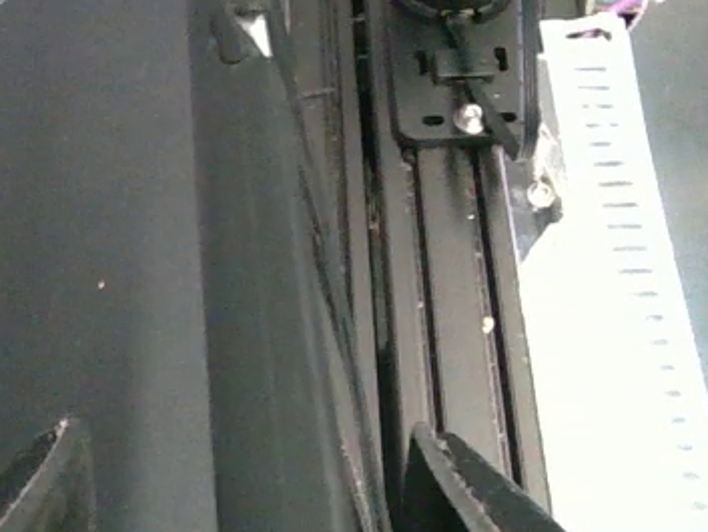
1. In this image, which is closer: the spot at (576, 67) or the spot at (472, 372)?
the spot at (472, 372)
2. which is nearer, the spot at (257, 3) or the spot at (9, 422)
the spot at (257, 3)
3. Distance of the spot at (686, 374) relative to the spot at (576, 67)? Give it in millimetres. Write numbers in words.
one hundred sixty-one millimetres
4. In this picture, how far from the camera is the spot at (41, 135)? Give it in millimetres. Write numbers in words.
three hundred ninety-six millimetres
